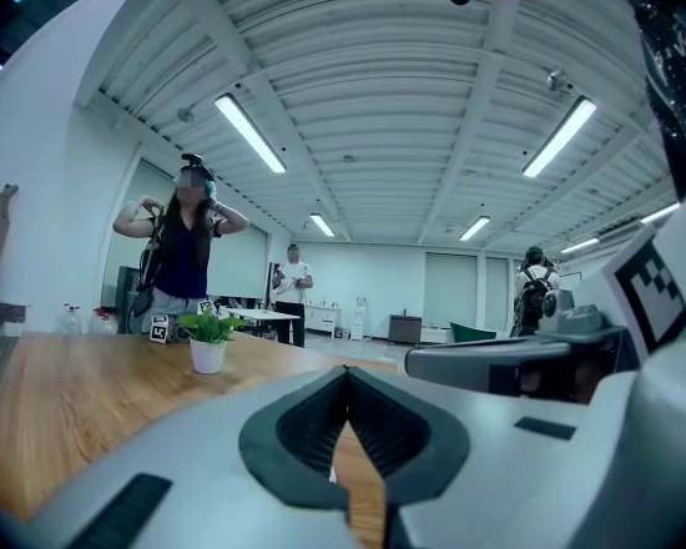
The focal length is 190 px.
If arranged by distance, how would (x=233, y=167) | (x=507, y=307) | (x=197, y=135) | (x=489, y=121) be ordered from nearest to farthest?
(x=489, y=121) → (x=197, y=135) → (x=233, y=167) → (x=507, y=307)

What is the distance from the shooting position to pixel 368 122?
1746 millimetres

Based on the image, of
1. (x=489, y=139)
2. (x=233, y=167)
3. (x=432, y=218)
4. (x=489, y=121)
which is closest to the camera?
(x=489, y=121)

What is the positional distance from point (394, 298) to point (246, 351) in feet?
14.175

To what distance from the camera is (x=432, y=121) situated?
1569 millimetres

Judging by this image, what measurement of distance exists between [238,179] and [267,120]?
1.626 meters

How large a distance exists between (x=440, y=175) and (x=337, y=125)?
63.98 inches

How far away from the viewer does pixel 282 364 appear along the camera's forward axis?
62.6 centimetres

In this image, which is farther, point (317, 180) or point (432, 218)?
point (432, 218)

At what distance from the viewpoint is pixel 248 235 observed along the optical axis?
417.2cm

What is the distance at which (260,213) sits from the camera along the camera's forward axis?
167.65 inches

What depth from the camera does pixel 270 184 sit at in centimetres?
315.9

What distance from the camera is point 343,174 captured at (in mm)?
2711

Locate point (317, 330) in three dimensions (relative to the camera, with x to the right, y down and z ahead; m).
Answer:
(-0.698, 1.517, 4.987)

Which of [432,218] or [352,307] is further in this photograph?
[352,307]

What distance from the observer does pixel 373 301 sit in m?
4.763

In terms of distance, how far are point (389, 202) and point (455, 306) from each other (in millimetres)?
3083

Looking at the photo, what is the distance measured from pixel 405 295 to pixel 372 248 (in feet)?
4.956

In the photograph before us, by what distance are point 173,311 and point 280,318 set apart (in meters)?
1.403

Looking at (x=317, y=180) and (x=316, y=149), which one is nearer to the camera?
(x=316, y=149)

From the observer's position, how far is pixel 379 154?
2.206 metres

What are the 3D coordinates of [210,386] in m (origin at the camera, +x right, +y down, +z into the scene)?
(-0.334, 0.282, 0.376)

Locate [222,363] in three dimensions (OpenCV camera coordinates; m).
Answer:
(-0.395, 0.294, 0.524)
